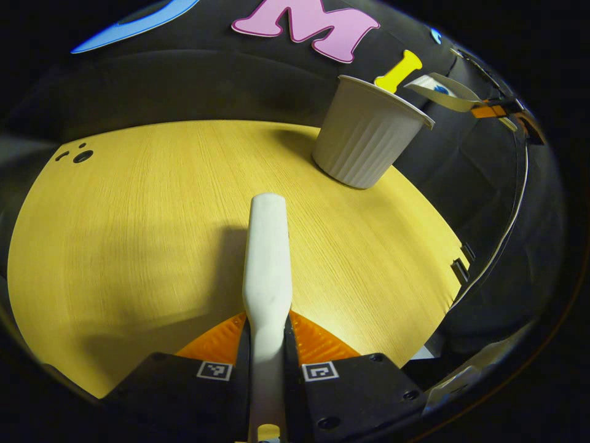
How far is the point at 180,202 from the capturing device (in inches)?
7.71

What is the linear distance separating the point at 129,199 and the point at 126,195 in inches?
0.45

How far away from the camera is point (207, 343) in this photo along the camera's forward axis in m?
0.080

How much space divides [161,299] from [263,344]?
10.4cm

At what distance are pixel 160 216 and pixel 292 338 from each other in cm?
18.6

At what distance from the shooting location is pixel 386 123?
0.714ft

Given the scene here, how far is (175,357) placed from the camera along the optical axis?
0.056 metres

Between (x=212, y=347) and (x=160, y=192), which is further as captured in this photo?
(x=160, y=192)

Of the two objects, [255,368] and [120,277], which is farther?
[120,277]

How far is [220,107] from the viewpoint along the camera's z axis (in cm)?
31.5

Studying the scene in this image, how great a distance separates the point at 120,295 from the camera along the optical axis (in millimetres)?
111

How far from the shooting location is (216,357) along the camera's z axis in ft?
0.226

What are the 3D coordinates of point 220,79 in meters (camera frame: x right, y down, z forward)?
(-0.122, -0.304, 0.254)

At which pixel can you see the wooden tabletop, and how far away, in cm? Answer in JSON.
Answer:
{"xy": [129, 233], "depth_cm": 15.1}

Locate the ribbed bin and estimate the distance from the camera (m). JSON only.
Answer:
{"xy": [367, 132], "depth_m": 0.239}

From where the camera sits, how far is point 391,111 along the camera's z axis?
20.0 cm

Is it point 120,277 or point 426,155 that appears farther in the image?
point 426,155

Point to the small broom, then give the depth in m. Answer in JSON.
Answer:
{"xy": [267, 258], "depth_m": 0.126}

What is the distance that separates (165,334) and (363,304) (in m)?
0.200

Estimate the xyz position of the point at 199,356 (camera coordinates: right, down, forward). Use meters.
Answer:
(-0.044, 0.077, 0.067)
